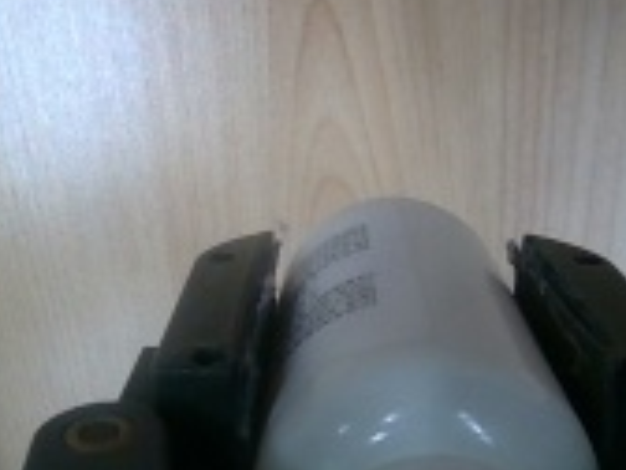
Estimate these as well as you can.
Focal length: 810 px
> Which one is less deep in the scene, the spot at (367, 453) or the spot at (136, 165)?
spot at (367, 453)
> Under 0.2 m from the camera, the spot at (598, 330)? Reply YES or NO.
YES
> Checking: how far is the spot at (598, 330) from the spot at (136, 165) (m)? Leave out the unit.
0.155
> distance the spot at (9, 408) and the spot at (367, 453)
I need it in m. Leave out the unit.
0.194
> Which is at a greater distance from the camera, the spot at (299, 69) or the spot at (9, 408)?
spot at (9, 408)
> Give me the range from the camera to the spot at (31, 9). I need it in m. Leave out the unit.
0.200
